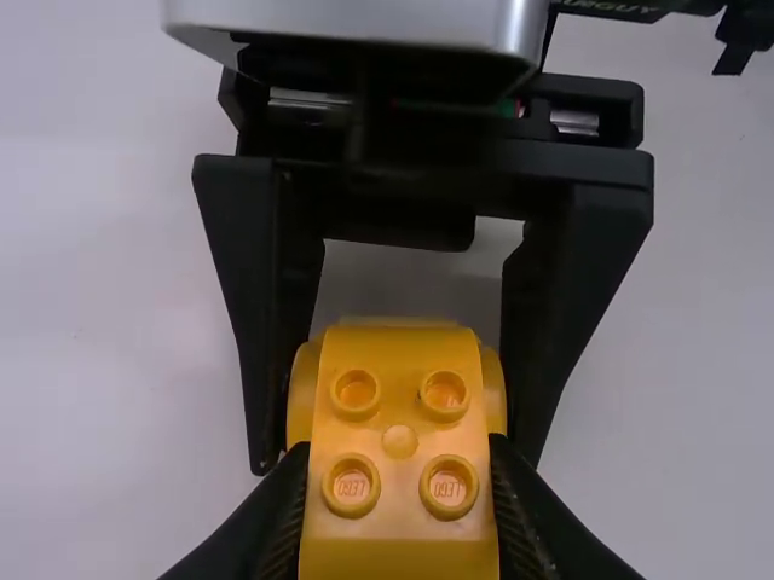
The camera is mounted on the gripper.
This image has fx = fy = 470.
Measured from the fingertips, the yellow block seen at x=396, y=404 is 1.5 cm away.
